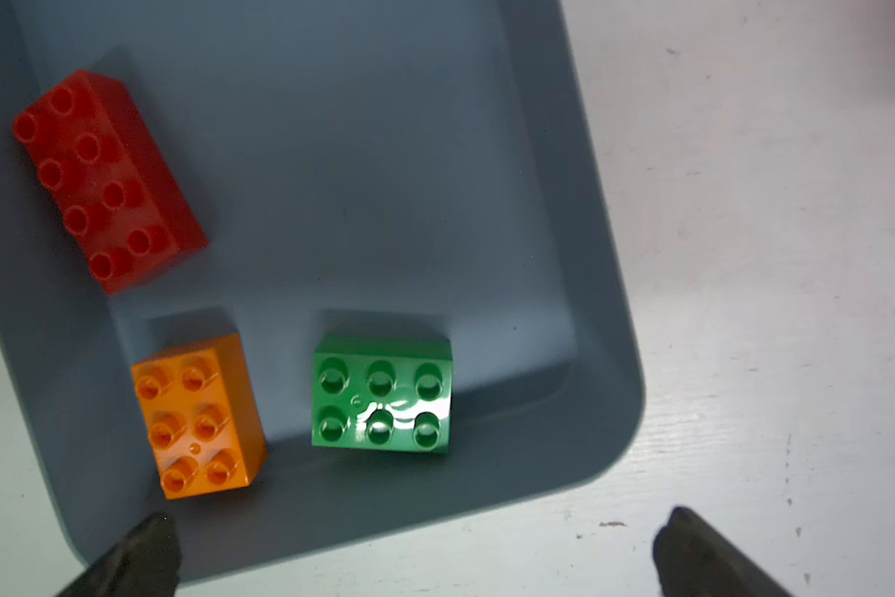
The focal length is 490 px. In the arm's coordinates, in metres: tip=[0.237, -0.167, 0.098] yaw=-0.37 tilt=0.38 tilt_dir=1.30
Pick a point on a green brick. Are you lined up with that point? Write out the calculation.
Green brick: pixel (383, 384)
Going straight down, the gripper lands at: (429, 400)
Error right in the image ≈ -0.016 m
Error up in the image ≈ 0.005 m
Image right, in the arm's axes = (cos(yaw), sin(yaw)) = (cos(-0.37), sin(-0.37)) = (0.932, -0.362)
Image up, in the arm's axes = (-sin(yaw), cos(yaw)) = (0.362, 0.932)
Move = error right × image right + error up × image up = -0.016 × (0.932, -0.362) + 0.005 × (0.362, 0.932) = (-0.013, 0.010) m
New position = tip + move = (0.237, -0.167) + (-0.013, 0.010) = (0.224, -0.157) m
Length of the move = √((-0.013)² + 0.010²) = 0.016 m
Lined up (within 0.02 m)? 0.016 < 0.02, so yes
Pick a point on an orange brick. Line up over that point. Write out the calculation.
Orange brick: pixel (195, 396)
Going straight down, the gripper lands at: (429, 400)
Error right in the image ≈ -0.081 m
Error up in the image ≈ 0.000 m
Image right, in the arm's axes = (cos(yaw), sin(yaw)) = (cos(-0.37), sin(-0.37)) = (0.932, -0.362)
Image up, in the arm's axes = (-sin(yaw), cos(yaw)) = (0.362, 0.932)
Move = error right × image right + error up × image up = -0.081 × (0.932, -0.362) + 0.000 × (0.362, 0.932) = (-0.075, 0.029) m
New position = tip + move = (0.237, -0.167) + (-0.075, 0.029) = (0.162, -0.138) m
Length of the move = √((-0.075)² + 0.029²) = 0.080 m
Lined up before the move (within 0.02 m)? 0.080 ≥ 0.02, so no
